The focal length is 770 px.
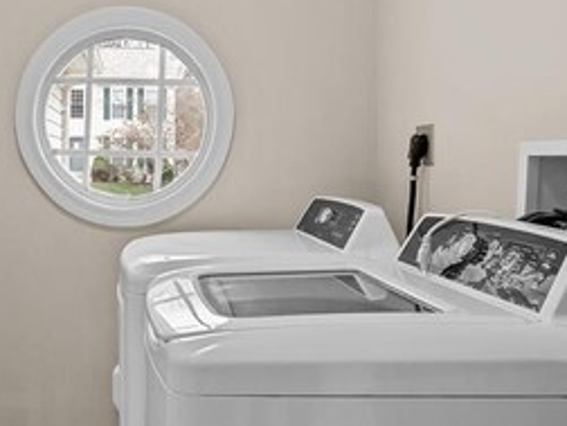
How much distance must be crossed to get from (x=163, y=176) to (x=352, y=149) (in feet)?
2.13

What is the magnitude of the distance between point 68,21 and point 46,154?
0.46 m

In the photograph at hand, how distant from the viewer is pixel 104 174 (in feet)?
8.61

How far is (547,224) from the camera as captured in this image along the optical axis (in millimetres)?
1508

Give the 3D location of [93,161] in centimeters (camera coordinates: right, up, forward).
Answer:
(-66, 18, 262)

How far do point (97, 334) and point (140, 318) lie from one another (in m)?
1.04

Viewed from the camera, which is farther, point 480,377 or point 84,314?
point 84,314

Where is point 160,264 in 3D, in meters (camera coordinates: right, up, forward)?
(-0.27, -0.11, 1.71)

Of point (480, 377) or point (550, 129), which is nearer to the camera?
point (480, 377)

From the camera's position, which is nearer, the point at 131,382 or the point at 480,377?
the point at 480,377

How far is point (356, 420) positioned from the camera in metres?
1.07

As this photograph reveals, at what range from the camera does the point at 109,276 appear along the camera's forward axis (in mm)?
2579

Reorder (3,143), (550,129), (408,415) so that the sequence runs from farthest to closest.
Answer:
1. (3,143)
2. (550,129)
3. (408,415)

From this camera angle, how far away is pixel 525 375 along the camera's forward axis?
1109 mm

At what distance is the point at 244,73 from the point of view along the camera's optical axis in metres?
2.63

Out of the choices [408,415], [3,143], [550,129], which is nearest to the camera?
[408,415]

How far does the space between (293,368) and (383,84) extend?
1.75 m

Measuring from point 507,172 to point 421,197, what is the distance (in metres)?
0.55

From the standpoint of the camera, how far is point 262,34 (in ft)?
8.63

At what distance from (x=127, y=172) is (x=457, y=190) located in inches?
44.5

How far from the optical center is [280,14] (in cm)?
264

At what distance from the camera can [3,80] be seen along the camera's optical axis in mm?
2457

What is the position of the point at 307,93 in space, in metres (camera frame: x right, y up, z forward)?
(0.07, 0.41, 2.68)
